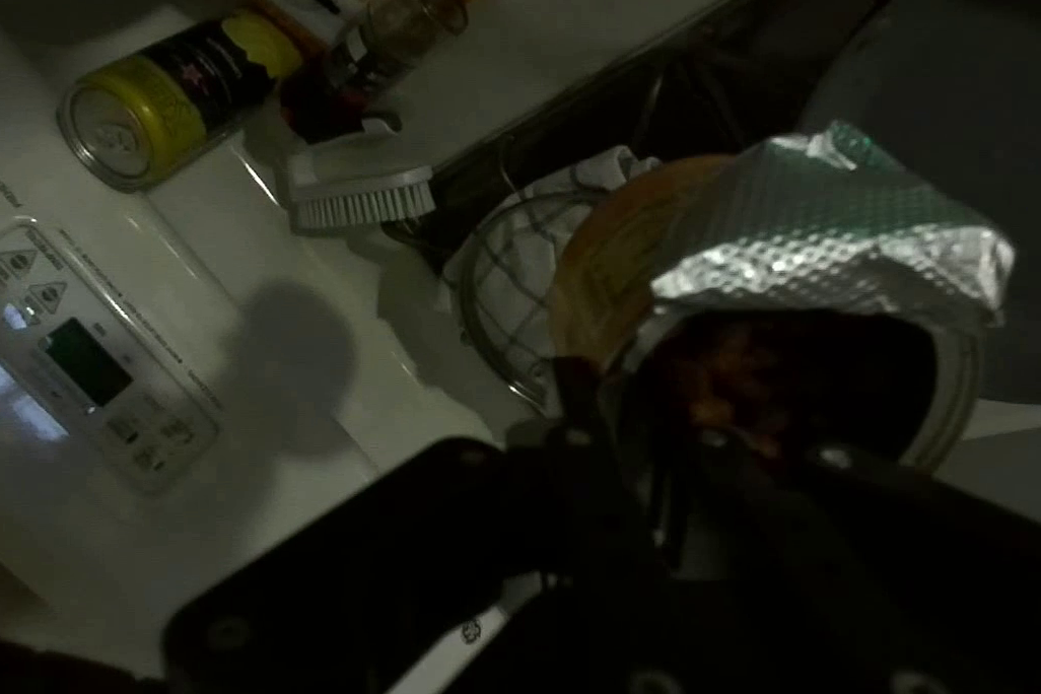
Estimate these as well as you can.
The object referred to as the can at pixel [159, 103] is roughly 0.135m long.
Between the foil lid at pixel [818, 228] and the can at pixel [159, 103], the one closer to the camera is the foil lid.
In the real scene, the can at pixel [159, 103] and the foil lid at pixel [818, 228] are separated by 0.330m, point to point.
